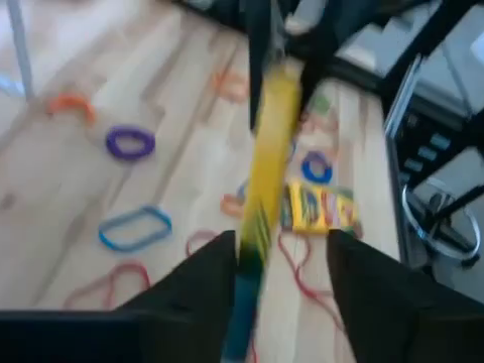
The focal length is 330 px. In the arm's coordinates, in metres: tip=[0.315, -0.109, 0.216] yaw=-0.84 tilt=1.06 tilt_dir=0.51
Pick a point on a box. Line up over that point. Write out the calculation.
Box: at (267, 151)
Going straight down, the gripper lands at: (170, 361)
Offset right in the picture ≈ -0.011 m (measured parallel to the ground, though from here the point appears right of the landing spot)
Offset up in the picture ≈ 0.026 m
Picture right, in the arm's axes = (cos(yaw), sin(yaw)) = (cos(-0.84), sin(-0.84)) = (0.667, -0.745)
Picture up, in the arm's axes = (-sin(yaw), cos(yaw)) = (0.745, 0.667)
Move = offset right * picture right + offset up * picture up = -0.011 * (0.667, -0.745) + 0.026 * (0.745, 0.667) = (0.012, 0.026) m
Goal = tip + move = (0.315, -0.109) + (0.012, 0.026) = (0.327, -0.083) m
Distance to move = sqrt(0.012^2 + 0.026^2) = 0.029 m
Already lined up (within 0.02 m)? 0.029 >= 0.02, so no
